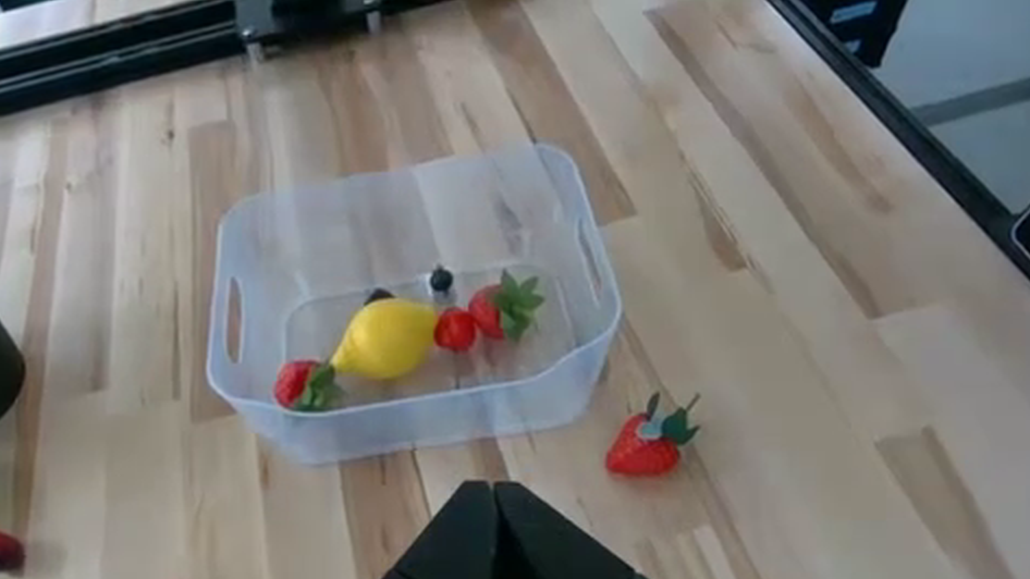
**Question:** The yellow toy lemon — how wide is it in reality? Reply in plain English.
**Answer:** From the image, the width of the yellow toy lemon is estimated at 0.049m.

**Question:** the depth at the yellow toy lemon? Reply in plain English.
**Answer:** Looking through the camera, the yellow toy lemon is about 0.379m away.

